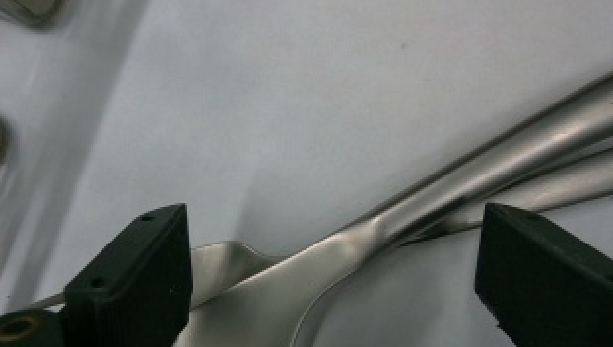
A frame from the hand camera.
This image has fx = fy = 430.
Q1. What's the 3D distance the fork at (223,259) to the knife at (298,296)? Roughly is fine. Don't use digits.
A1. three centimetres

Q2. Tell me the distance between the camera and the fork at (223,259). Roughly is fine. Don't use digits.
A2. twelve centimetres

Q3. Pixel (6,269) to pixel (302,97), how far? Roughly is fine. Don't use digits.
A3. ten centimetres

